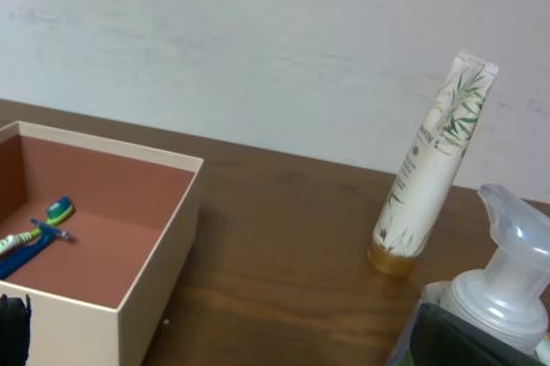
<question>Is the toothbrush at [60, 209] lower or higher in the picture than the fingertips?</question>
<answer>Higher.</answer>
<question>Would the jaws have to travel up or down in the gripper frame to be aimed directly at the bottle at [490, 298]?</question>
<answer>Down.</answer>
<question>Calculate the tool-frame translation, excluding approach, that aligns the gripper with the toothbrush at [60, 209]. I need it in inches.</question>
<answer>Left 6.3 in; down 4.2 in.</answer>
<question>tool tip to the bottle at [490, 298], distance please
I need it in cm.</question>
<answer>15.7 cm.</answer>
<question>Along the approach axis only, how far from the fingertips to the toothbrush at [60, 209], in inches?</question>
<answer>10.7 in.</answer>
